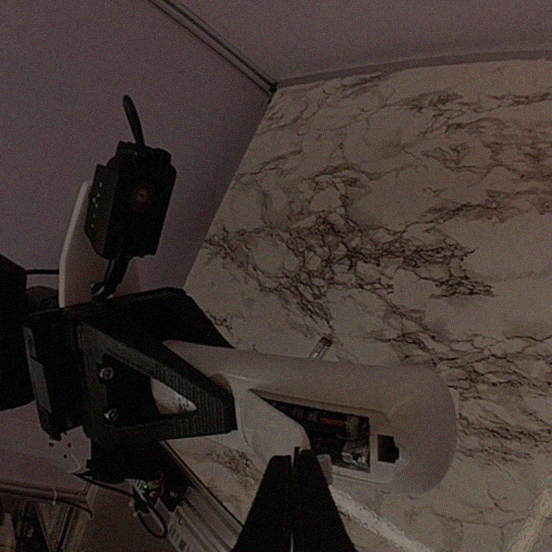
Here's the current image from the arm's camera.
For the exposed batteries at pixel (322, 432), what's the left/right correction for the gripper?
0.4 inches to the right.

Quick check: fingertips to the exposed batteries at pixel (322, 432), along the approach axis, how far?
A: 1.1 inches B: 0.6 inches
A

